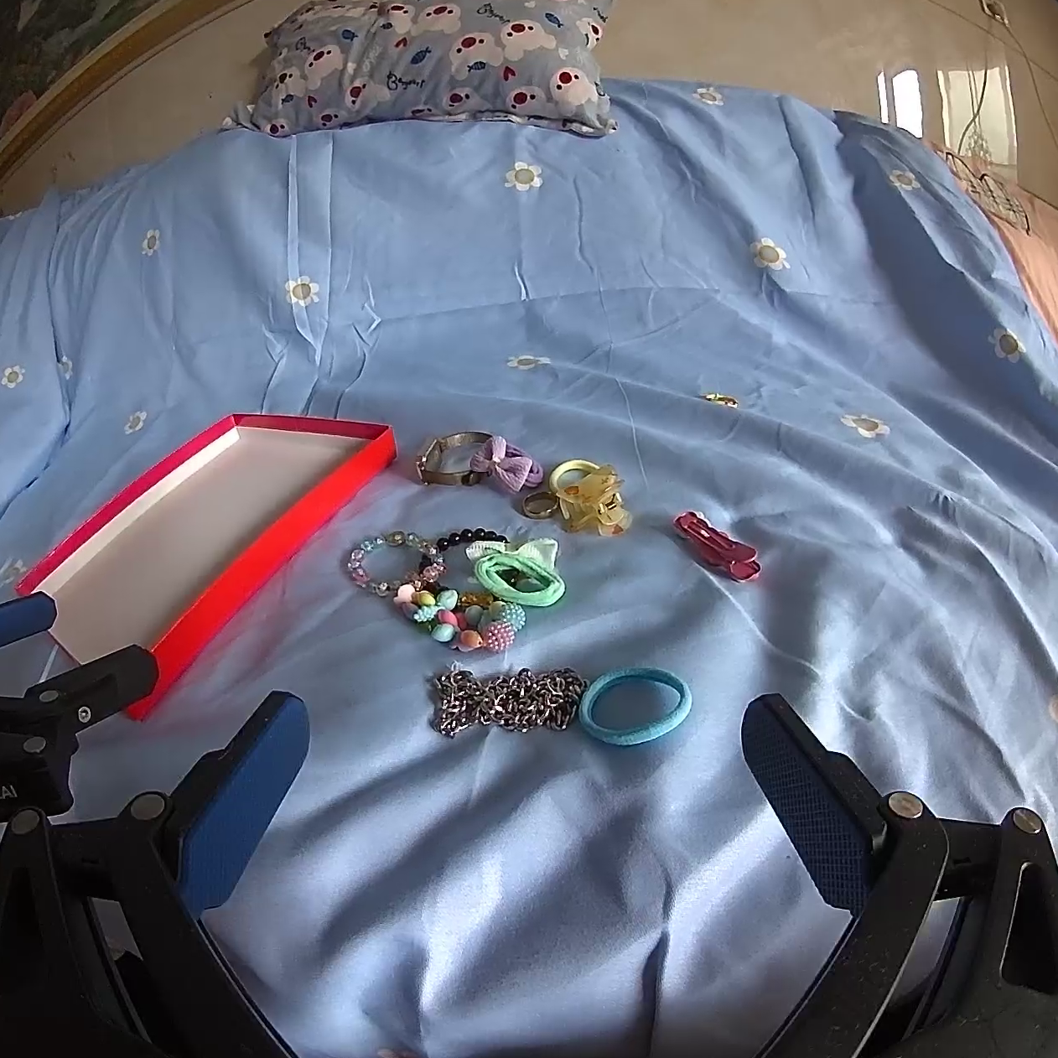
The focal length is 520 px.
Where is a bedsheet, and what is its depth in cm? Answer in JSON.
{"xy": [597, 264], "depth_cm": 55.0}
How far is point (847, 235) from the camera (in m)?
0.49
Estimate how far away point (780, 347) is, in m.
0.48
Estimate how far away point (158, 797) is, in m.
0.06
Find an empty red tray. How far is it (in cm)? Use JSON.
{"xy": [313, 523], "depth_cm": 32.5}
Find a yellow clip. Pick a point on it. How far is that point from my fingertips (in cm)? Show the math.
Where the fingertips would meet: at (527, 688), depth ≈ 12.9 cm
Yellow clip: at (588, 494), depth ≈ 29.2 cm
Ahead = object depth − fingertip depth = 29.2 − 12.9 = 16.3 cm
Right of the fingertips ≈ 3.6 cm
Down from the fingertips ≈ -6.6 cm
Total distance = √(ahead² + right² + down²) = √(16.3² + 3.6² + (-6.6)²) = 18.0 cm
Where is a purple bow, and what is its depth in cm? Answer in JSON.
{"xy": [515, 469], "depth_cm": 33.1}
